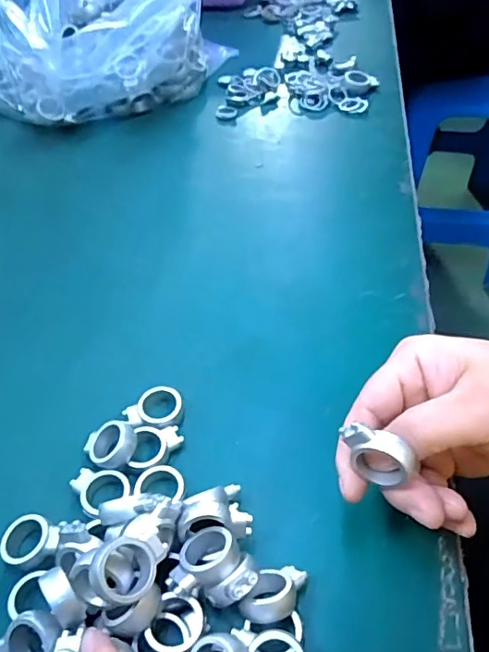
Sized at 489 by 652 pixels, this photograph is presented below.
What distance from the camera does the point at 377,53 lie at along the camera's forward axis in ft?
1.968

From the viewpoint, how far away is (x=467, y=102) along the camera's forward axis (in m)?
1.144

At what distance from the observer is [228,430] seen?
306 mm

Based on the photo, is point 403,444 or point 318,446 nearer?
point 403,444

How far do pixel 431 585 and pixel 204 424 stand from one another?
0.145 m

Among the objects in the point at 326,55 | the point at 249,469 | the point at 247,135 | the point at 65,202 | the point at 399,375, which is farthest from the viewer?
the point at 326,55

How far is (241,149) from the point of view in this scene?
1.664ft

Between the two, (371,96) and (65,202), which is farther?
(371,96)

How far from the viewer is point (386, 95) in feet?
1.796

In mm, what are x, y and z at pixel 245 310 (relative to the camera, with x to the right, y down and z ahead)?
(1, -10, 376)

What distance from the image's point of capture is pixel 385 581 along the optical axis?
24.5 cm

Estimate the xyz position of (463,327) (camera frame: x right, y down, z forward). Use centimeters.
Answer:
(57.0, 0.8, 140.5)

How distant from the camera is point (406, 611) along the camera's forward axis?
0.235 m

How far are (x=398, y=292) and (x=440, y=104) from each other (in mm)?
934

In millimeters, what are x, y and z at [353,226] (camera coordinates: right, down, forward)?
(86, -77, 435)

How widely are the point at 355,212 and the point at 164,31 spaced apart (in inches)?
10.32

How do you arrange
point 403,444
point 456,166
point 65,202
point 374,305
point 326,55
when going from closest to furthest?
point 403,444
point 374,305
point 65,202
point 326,55
point 456,166

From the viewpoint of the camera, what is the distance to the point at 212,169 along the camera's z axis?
488mm

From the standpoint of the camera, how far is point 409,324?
1.166 ft

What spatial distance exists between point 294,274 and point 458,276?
111.2 cm

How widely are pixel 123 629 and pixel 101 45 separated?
492 mm

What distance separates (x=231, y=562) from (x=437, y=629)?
98 mm

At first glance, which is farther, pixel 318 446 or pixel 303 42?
pixel 303 42
